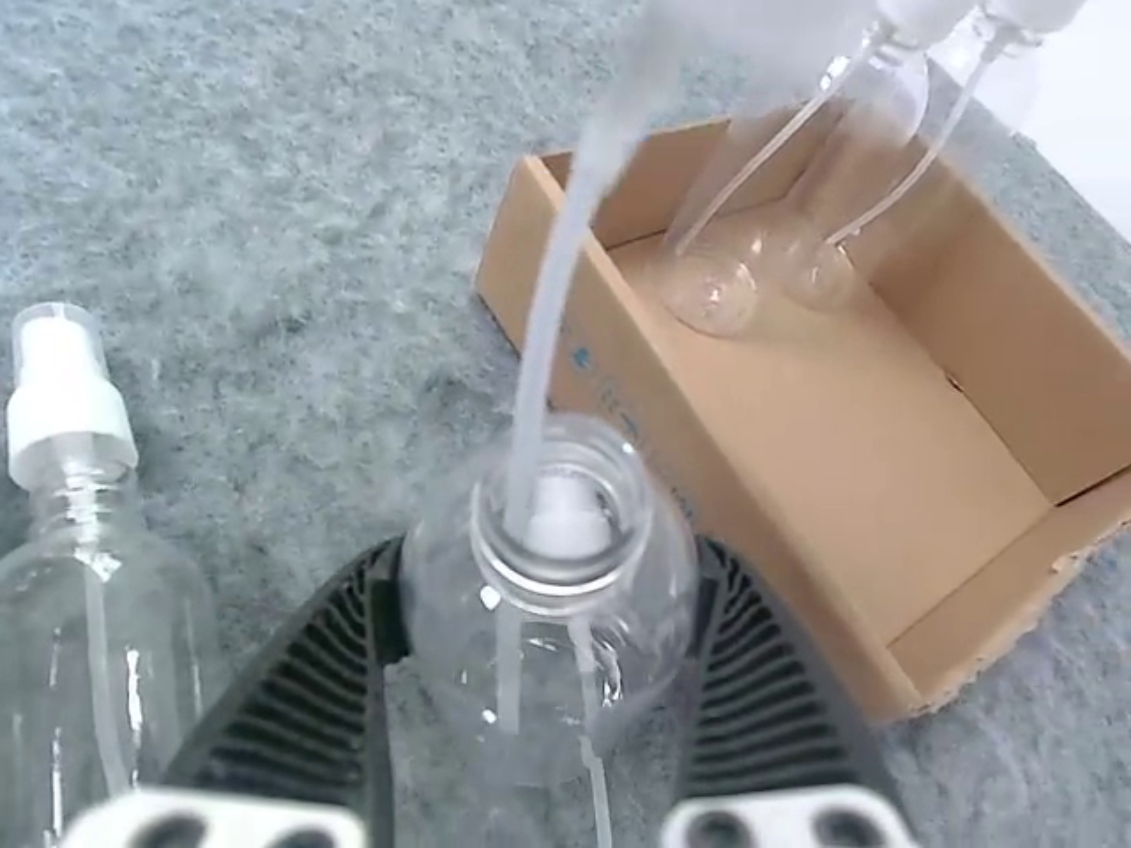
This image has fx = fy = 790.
Identify the bottle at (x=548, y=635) and give its position relative to the camera as x, y, z in cm, using the axes x forward, y left, z up. Answer: (11.3, 0.5, -3.0)
